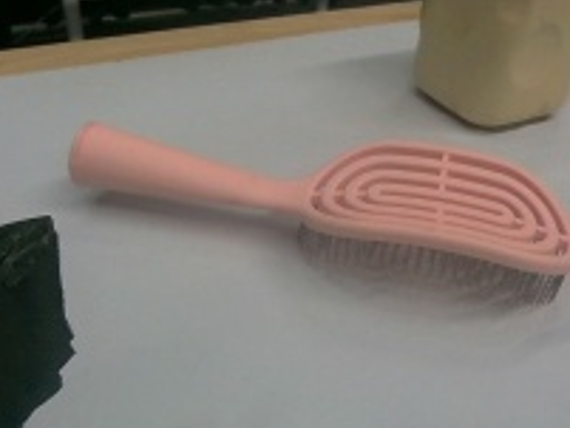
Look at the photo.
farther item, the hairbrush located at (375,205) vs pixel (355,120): pixel (355,120)
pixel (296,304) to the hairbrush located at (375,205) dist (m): 0.052
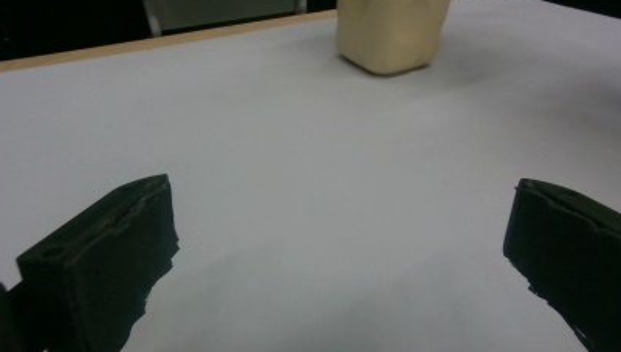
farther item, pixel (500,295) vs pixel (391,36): pixel (391,36)
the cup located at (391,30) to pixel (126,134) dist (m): 0.227
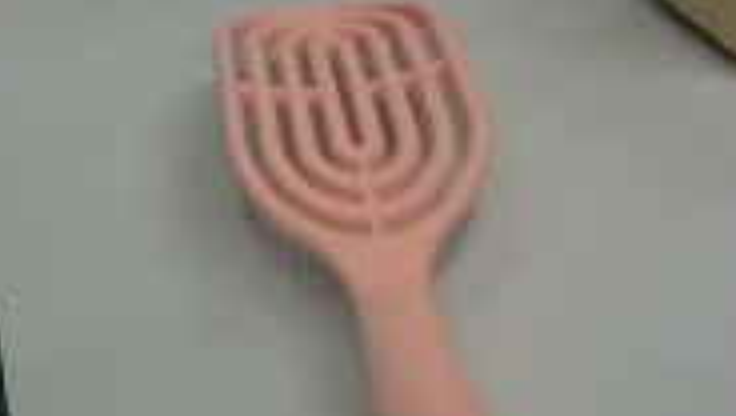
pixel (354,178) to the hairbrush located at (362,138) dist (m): 0.016
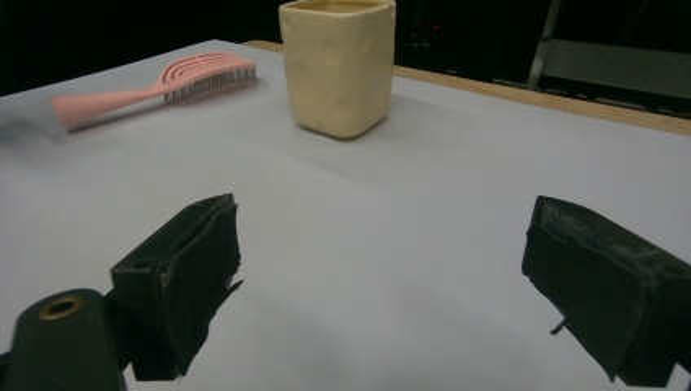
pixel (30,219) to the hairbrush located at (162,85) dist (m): 0.202
